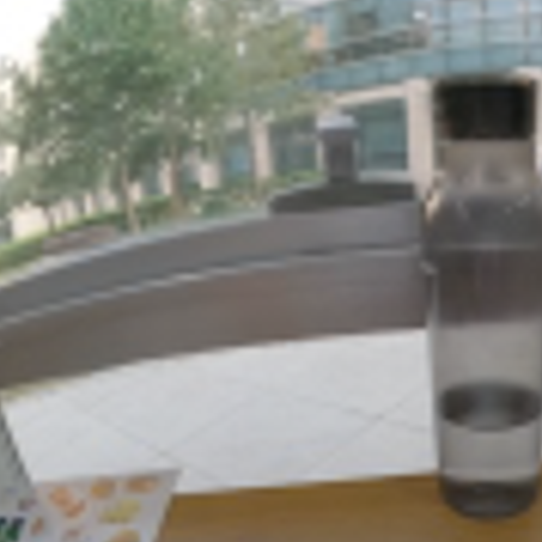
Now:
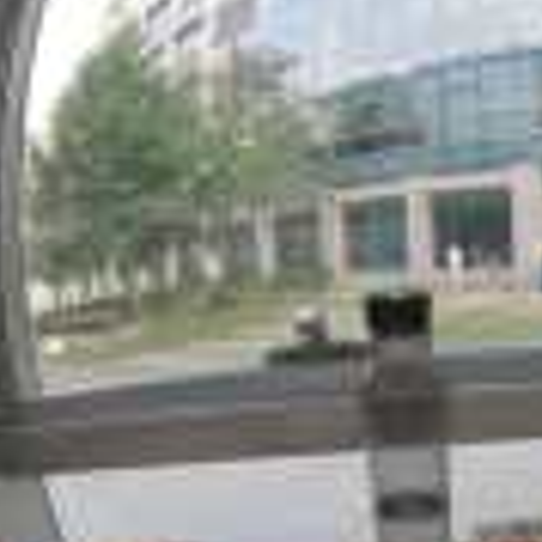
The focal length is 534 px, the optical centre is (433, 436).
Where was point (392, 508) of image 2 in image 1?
[461, 409]
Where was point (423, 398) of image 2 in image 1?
[524, 237]
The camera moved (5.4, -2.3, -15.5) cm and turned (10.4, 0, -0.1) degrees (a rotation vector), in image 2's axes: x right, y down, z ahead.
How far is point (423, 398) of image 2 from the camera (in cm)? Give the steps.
Same point in image 1: (524, 237)
Lens distortion: too large to triangulate
Depth ≈ 42.4 cm
